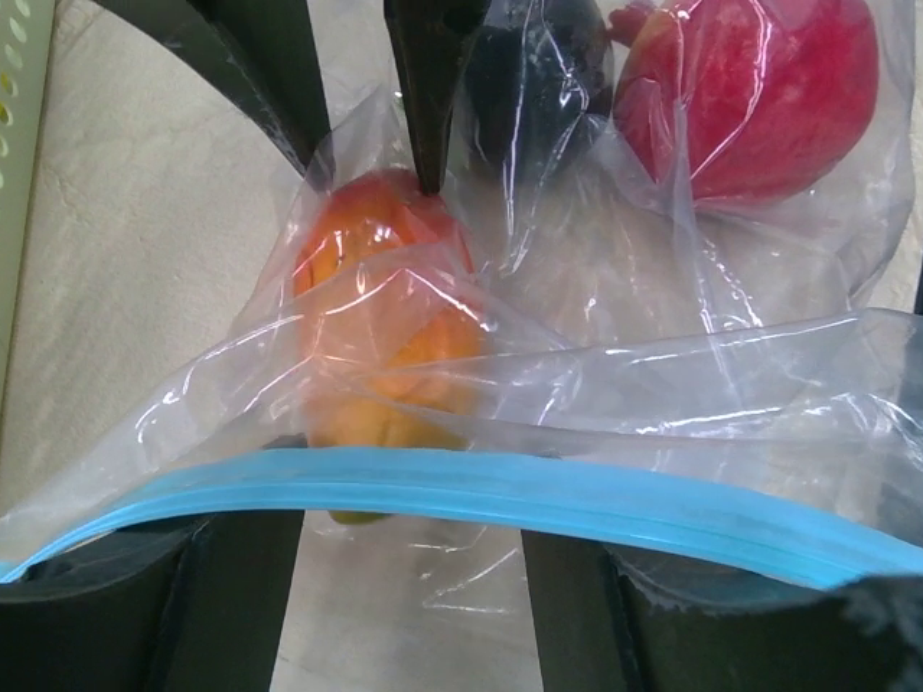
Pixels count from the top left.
Drawing a vertical line through the red fruit at (767, 64), how many of the dark aubergine at (538, 71) and the red fruit at (767, 64) lie strictly to its right in the picture: one or none?
a. one
b. none
=> b.
If this image were rotated a full 360 degrees, on which side of the dark aubergine at (538, 71) would the red fruit at (767, 64) be, left or right?
a. left
b. right
=> b.
